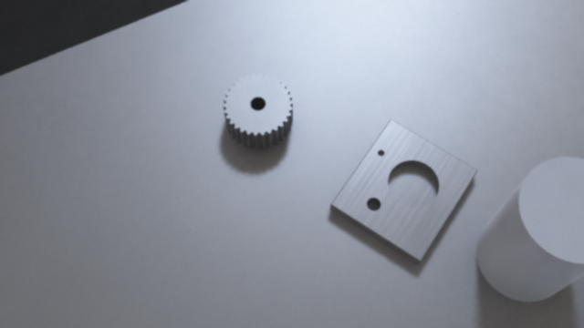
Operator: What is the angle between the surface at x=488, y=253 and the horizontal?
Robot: 90 degrees
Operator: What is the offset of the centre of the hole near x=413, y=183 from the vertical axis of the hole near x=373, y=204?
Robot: 3 centimetres
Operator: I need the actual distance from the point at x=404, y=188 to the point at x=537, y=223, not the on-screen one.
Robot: 11 centimetres
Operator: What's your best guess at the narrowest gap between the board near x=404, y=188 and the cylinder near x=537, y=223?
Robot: 2 centimetres
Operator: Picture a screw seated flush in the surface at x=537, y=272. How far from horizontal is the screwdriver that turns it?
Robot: 0 degrees
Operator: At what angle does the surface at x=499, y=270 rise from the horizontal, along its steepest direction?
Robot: 90 degrees
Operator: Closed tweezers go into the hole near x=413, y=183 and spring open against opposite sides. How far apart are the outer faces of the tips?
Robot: 3 centimetres
